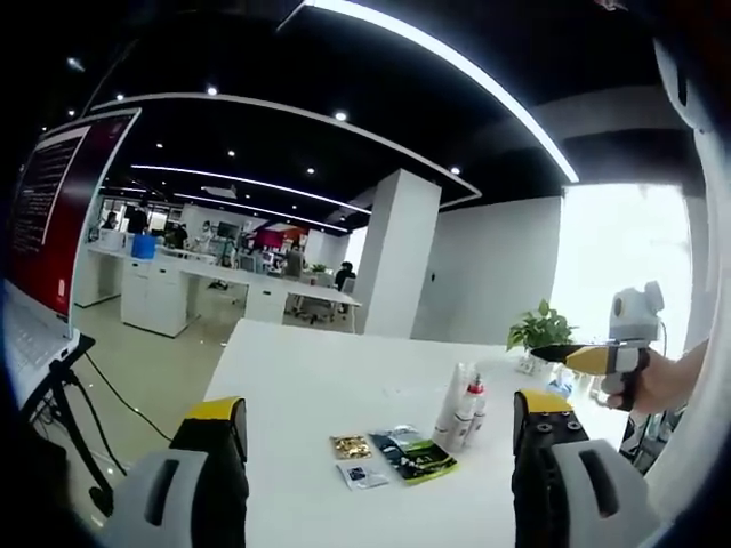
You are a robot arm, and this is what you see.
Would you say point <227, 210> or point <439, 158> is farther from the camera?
point <227, 210>

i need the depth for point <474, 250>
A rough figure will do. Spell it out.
three hundred twenty-nine centimetres

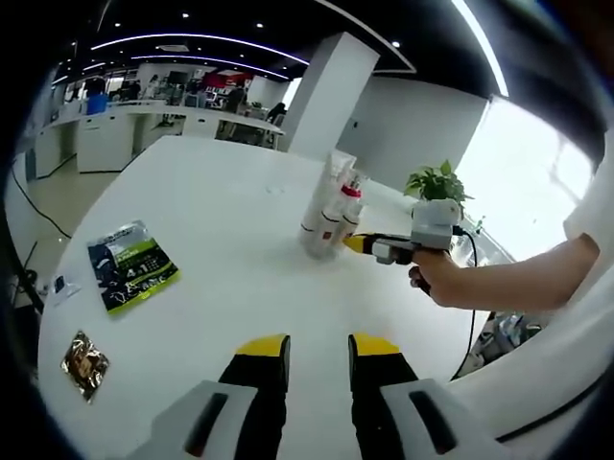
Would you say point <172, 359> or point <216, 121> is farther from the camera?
point <216, 121>

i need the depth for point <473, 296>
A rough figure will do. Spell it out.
twenty-one centimetres

